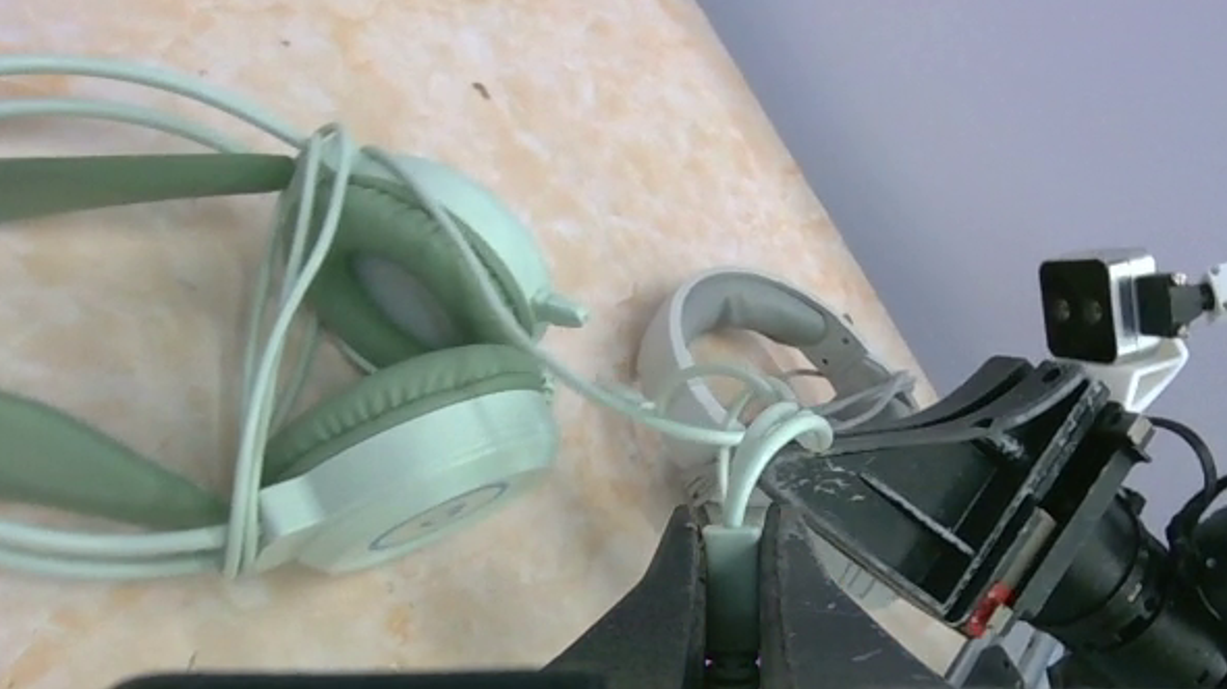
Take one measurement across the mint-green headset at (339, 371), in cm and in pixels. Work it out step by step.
Actual size: about 15.9 cm
Endpoints: (339, 129), (339, 569)
Apparent size = 569 - 129 = 440 px
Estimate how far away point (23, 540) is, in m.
0.265
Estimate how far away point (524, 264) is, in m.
0.334
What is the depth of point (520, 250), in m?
0.333
